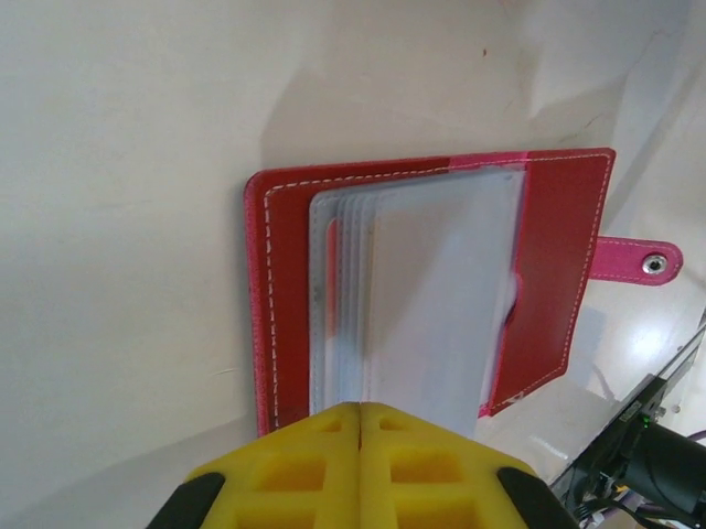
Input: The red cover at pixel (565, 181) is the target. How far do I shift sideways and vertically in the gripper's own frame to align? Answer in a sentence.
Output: Move the gripper 7.4 cm to the right and 3.2 cm up.
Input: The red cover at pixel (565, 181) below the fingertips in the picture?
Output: No.
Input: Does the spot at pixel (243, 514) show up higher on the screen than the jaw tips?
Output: No.
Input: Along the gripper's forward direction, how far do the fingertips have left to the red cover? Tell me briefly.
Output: 8.4 cm along the approach axis.
